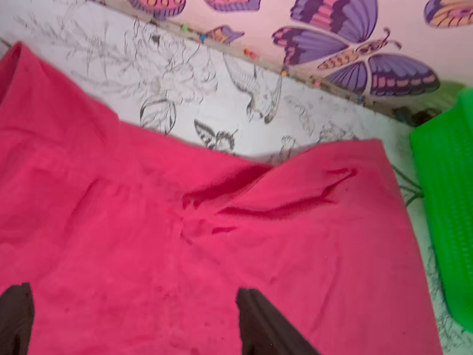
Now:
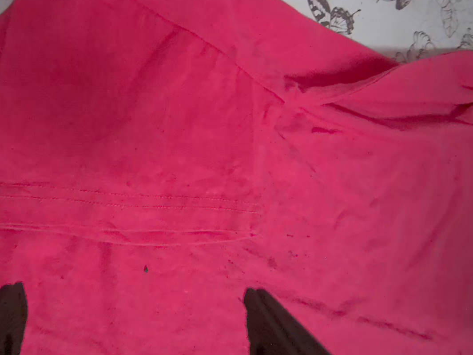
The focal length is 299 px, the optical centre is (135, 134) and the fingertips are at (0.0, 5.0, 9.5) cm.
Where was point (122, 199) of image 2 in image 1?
[63, 324]
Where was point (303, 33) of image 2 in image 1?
[193, 159]
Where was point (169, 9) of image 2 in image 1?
[88, 165]
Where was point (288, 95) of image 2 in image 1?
[186, 211]
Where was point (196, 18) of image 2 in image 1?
[109, 167]
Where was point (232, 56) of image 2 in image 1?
[139, 190]
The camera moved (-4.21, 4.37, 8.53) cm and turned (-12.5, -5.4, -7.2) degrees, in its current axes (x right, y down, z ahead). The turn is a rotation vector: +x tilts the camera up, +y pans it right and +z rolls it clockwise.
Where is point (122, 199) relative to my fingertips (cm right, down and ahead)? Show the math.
Same point in image 1: (63, 324)
Lens distortion: small
With the camera's turn undone = (63, 324) rotated by (12.5, 5.4, 7.2) degrees = (81, 233)
Shift in x = 81 - 122 = -41 px
Pixels from centre = 81 - 135 = -54 px
Depth = (focal length * move right - pixels from centre * move ahead) / shift = (299 * (-4.21) - (-54) * 8.53) / (-41) = (-1258.79 - (-460.62)) / (-41) = -798.17 / (-41) = 19.5 cm
Right of the camera ~ -0.9 cm
Down from the camera ~ 4.0 cm
Offset = (right, down, depth) - fingertips = (-0.9, 4.0, 19.5) - (0.0, 5.0, 9.5) = (-0.9, -1.0, 10.0) cm
Between the fingers? no
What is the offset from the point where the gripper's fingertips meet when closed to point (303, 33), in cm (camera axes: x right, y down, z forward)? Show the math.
Same point in image 1: (193, 159)
Lens distortion: small
With the camera's turn undone = (193, 159) rotated by (12.5, 5.4, 7.2) degrees = (224, 103)
Shift in x = 224 - 303 = -79 px
Pixels from centre = 224 - 135 = 89 px
Depth = (focal length * move right - pixels from centre * move ahead) / shift = (299 * (-4.21) - 89 * 8.53) / (-79) = (-1258.79 - 759.17) / (-79) = -2017.96 / (-79) = 25.5 cm
Right of the camera ~ 14.3 cm
Down from the camera ~ -8.0 cm
Offset = (right, down, depth) - fingertips = (14.3, -8.0, 25.5) - (0.0, 5.0, 9.5) = (14.3, -13.0, 16.0) cm
Between the fingers? no
